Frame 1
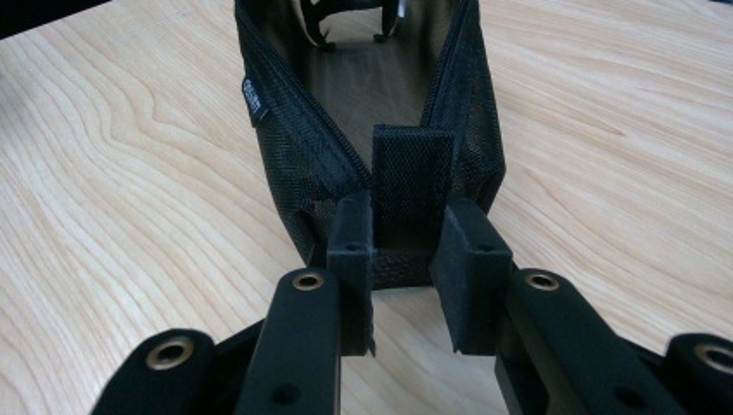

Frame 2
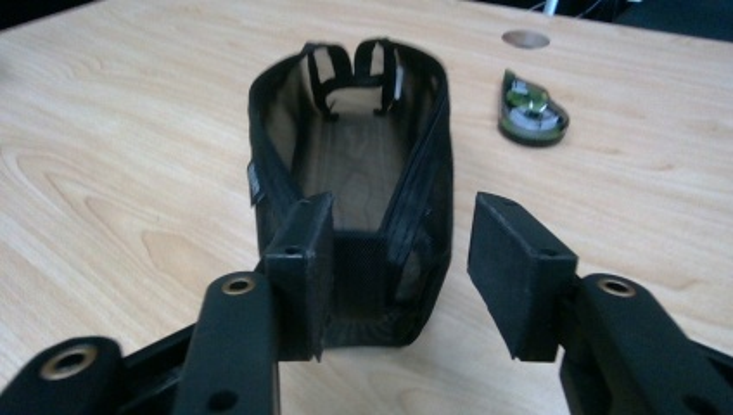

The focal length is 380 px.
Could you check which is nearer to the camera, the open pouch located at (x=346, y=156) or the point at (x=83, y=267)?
point at (x=83, y=267)
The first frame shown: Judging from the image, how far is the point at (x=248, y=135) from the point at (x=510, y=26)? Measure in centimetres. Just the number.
20.6
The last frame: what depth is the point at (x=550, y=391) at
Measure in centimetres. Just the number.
15.8
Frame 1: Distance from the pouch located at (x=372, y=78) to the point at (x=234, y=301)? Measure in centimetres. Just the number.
16.1
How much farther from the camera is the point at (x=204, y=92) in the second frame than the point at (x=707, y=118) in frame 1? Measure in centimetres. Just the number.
13.7
